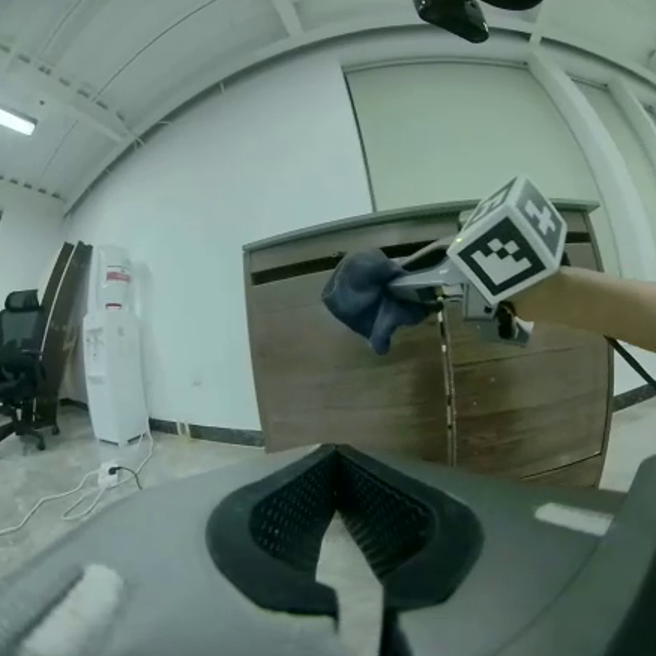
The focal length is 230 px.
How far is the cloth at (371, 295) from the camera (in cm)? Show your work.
Physical size ≈ 10.9 cm
Endpoints: (339, 262), (402, 326)
Size in pixels = sqrt((402 - 339)^2 + (326 - 262)^2) = 90 px
Depth = focal length * physical size / size in pixels = 230 * 10.9 / 90 = 27.9 cm
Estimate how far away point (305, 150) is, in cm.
102.6
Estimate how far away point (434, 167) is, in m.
1.023
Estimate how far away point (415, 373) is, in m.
0.383
